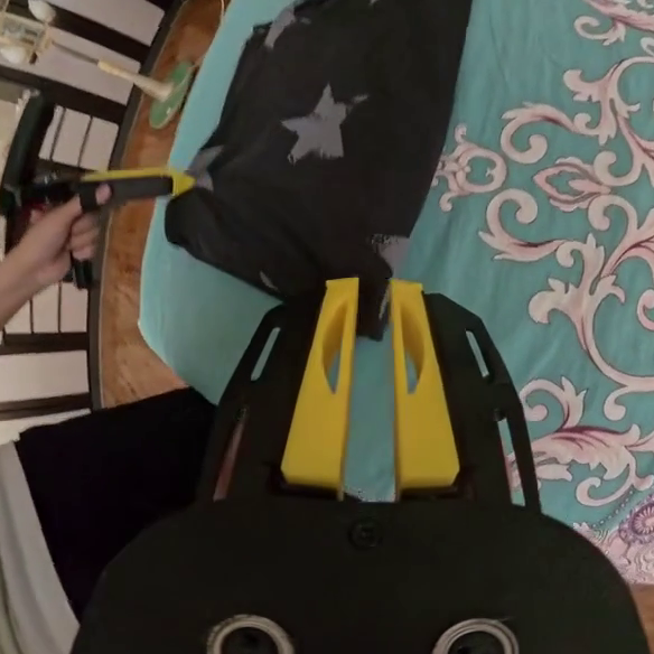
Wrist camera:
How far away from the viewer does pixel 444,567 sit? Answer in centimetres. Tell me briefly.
The estimated depth of pixel 444,567 from the camera is 4.2 centimetres.

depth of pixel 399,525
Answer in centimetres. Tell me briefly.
From where the picture was taken, pixel 399,525 is about 4.9 centimetres away.

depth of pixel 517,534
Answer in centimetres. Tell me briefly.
The camera is separated from pixel 517,534 by 4.3 centimetres.

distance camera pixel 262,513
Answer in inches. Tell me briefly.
The camera is separated from pixel 262,513 by 2.1 inches.

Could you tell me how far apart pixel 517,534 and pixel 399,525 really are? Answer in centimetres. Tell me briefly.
A straight line from pixel 517,534 to pixel 399,525 would be 2.2 centimetres long.

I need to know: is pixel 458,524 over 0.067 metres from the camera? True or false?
False

